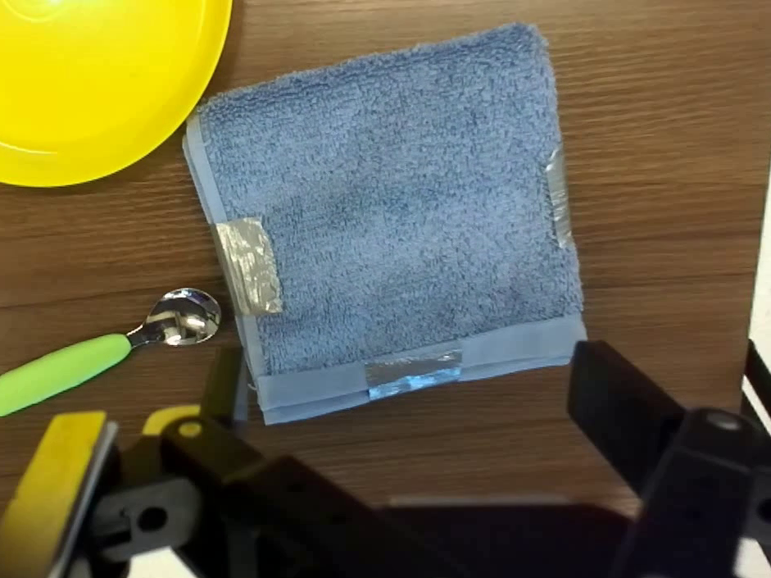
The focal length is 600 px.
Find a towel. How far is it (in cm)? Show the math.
Position in the image: (381, 152)
Edges: (357, 59), (428, 385)
Apparent size = sqrt((428 - 357)^2 + (385 - 59)^2) = 334 px
Real size: about 17.8 cm
Depth = focal length * real size / apparent size = 600 * 17.8 / 334 = 32.0 cm
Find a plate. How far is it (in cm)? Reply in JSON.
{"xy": [42, 88], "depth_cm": 29.8}
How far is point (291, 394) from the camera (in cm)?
33.6
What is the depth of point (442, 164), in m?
0.296
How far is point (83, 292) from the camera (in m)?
0.334
